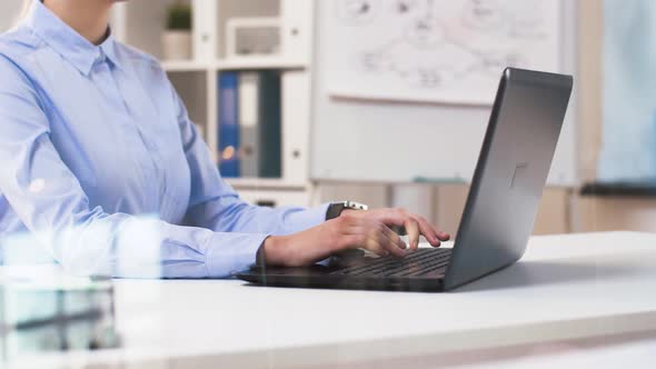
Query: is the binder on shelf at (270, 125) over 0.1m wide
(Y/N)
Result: N
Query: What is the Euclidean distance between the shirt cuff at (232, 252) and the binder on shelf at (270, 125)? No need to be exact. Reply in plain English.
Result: The distance is about 2.0m.
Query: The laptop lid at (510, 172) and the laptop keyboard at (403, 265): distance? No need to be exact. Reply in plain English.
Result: Best guess: 0.2m.
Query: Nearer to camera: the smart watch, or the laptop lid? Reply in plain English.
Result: the laptop lid
